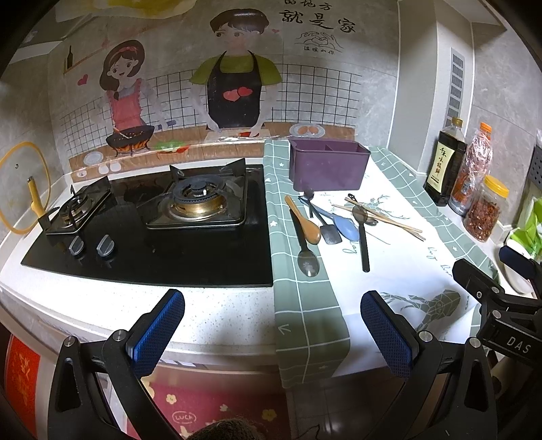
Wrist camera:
Query: Which one's nearer, the point at (x=366, y=141) or the blue spoon at (x=346, y=225)?
Result: the blue spoon at (x=346, y=225)
Query: What is the Euclidean distance between the purple utensil holder at (x=329, y=166) and the black gas hob at (x=152, y=217)?
Result: 390 mm
Query: What is the depth separation between the dark long-handled spoon at (x=362, y=234) and the purple utensil holder at (x=329, y=166), the farther of the two?
Result: 84 mm
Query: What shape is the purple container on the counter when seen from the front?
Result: Roughly rectangular
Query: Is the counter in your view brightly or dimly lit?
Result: Brightly lit
Query: Find the depth of the metal spoon at (x=307, y=257).
Result: 318 mm
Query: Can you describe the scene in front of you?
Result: You are facing a kitchen counter with gas burners on a black surface to the left and a purple container in the middle. Several spoons and other utensils lie on a white and green cloth, with bottles and a jar to the right. The wall behind has two cartoon figures and some writing on it, and two gripper arms with blue pads reach in from the bottom and right.
